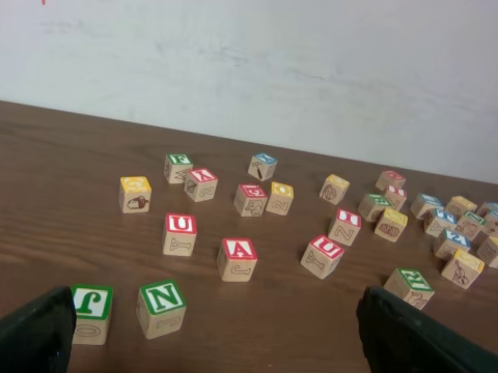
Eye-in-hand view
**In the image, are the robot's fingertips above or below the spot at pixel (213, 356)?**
The robot's fingertips appear above the spot at pixel (213, 356) in the image.

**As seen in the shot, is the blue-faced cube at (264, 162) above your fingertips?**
Yes.

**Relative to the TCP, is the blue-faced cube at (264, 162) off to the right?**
Yes.

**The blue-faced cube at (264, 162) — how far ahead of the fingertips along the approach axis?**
Around 0.399 metres forward.

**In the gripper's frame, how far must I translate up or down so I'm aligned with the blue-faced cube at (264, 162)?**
It's 0.116 metres down in the gripper's frame.

